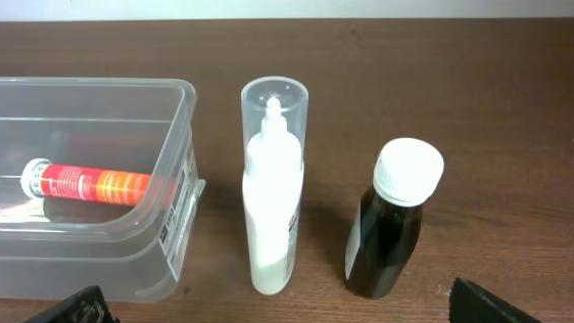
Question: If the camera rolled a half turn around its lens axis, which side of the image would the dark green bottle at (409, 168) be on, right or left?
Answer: left

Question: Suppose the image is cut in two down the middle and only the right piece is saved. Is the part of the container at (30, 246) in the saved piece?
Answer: no

